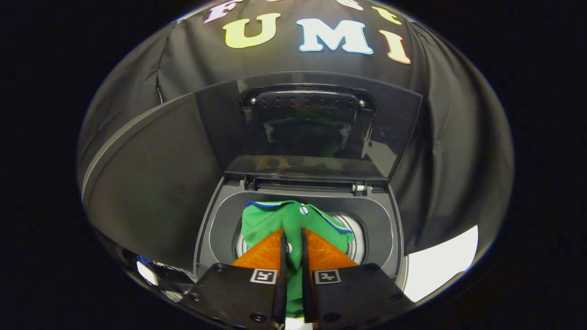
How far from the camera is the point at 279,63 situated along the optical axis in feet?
1.767

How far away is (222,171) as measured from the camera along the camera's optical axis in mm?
329

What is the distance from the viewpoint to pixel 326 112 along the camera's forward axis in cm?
19.5

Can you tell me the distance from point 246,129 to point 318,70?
1.924 ft

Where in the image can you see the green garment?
(293, 220)

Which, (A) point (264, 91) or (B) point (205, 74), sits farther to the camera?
(B) point (205, 74)

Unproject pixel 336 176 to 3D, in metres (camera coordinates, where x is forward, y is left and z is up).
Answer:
(0.294, -0.079, -0.011)

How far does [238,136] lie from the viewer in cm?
25.6

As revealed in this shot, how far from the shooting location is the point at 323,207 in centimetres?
28.8

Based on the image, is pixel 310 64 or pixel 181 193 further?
pixel 310 64

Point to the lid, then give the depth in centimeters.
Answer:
(307,124), 21.8 centimeters

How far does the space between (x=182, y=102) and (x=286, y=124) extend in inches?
7.77

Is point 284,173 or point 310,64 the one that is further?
point 310,64

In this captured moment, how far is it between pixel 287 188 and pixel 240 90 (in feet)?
0.732

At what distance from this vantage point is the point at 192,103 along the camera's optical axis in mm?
201

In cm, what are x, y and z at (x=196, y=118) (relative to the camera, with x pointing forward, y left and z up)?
(22.6, 19.6, 11.7)

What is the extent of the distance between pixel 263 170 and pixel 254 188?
47 mm

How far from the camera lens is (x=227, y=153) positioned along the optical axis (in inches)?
11.38

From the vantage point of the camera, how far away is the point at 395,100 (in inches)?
6.39
